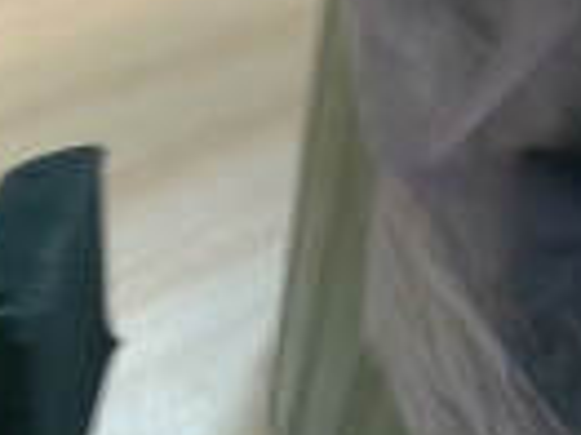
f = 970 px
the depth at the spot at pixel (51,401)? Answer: 0.081 m
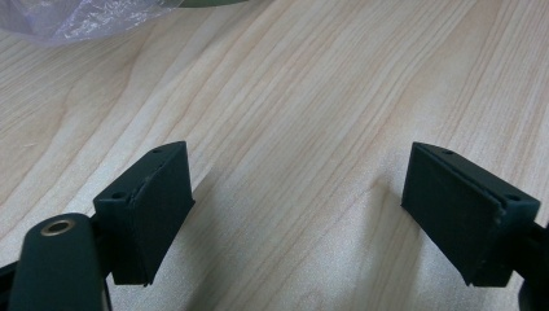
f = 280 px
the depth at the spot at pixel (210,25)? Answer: 0.143 m
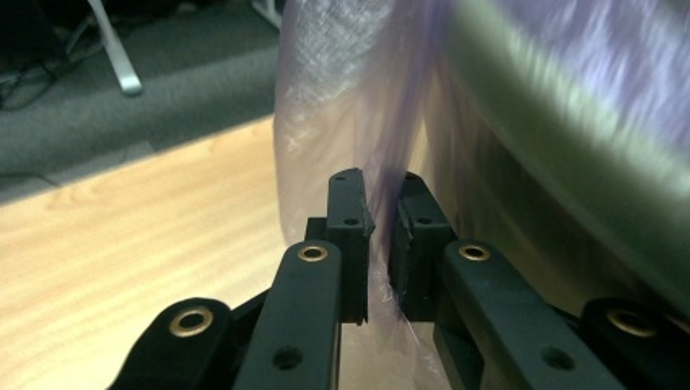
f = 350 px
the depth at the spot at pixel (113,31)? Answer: 1.457 m
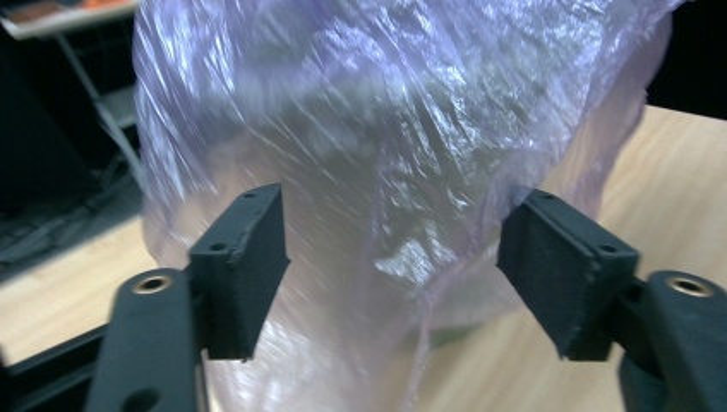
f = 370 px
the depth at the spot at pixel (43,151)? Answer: 1.347 m
